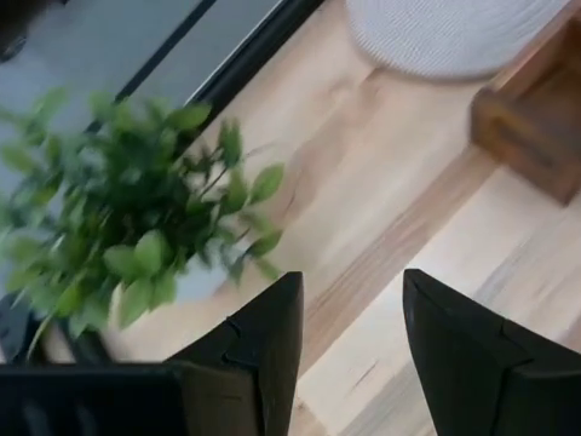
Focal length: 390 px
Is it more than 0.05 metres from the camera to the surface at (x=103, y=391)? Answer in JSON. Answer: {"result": false}
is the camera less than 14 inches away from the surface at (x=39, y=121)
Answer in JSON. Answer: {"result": true}
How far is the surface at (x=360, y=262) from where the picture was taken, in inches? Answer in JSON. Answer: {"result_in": 11.0}
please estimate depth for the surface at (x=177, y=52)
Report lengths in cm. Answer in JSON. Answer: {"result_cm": 176.2}
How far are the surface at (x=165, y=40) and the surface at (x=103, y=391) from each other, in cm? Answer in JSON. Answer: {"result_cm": 204.6}
